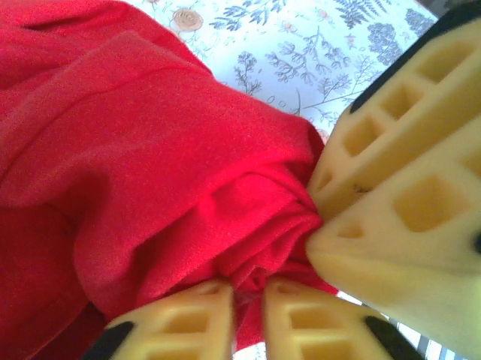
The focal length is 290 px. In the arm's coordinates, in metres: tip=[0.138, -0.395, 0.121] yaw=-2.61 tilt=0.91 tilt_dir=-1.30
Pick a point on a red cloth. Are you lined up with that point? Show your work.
Red cloth: at (152, 181)
Where the gripper would land, going straight down: (248, 287)
Gap right in the image ≈ -0.033 m
Gap up in the image ≈ 0.025 m
Image right, in the arm's axes = (cos(yaw), sin(yaw)) = (cos(-2.61), sin(-2.61)) = (-0.862, -0.507)
Image up, in the arm's axes = (-sin(yaw), cos(yaw)) = (0.507, -0.862)
Move = gap right × image right + gap up × image up = -0.033 × (-0.862, -0.507) + 0.025 × (0.507, -0.862) = (0.041, -0.005) m
Goal = tip + move = (0.138, -0.395) + (0.041, -0.005) = (0.179, -0.400) m
Length of the move = √(0.041² + (-0.005)²) = 0.041 m
Lined up (within 0.02 m)? 0.041 ≥ 0.02, so no
